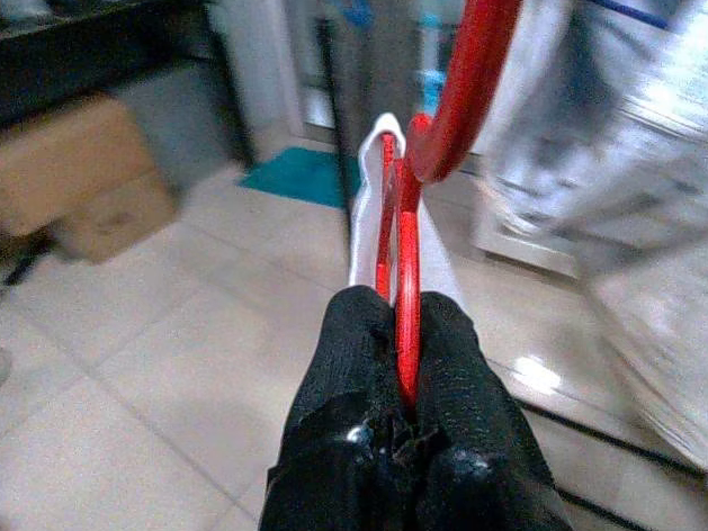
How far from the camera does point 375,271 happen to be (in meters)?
0.14

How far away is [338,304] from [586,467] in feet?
3.09

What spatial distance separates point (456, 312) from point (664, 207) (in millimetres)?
424

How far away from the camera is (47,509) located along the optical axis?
0.86 metres

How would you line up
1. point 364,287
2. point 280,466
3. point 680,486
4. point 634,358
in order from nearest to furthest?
1. point 280,466
2. point 364,287
3. point 634,358
4. point 680,486

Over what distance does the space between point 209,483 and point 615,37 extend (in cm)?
93.3

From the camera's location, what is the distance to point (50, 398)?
1.04 metres

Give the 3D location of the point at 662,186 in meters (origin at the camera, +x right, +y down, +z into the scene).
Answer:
(0.263, -0.068, 0.386)

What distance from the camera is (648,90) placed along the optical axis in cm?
32.3

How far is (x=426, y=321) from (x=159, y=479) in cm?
98.5

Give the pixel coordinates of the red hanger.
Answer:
(412, 222)

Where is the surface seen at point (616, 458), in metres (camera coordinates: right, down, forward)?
(0.486, 0.358, 0.844)

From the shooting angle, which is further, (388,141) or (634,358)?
(634,358)

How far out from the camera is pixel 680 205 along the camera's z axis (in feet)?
1.31

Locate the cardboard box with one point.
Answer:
(77, 177)

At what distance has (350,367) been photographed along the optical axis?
0.07 metres

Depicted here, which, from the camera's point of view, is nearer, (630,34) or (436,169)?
(436,169)

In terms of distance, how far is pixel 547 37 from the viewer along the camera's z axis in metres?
0.45

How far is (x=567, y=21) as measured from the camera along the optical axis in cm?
45.1
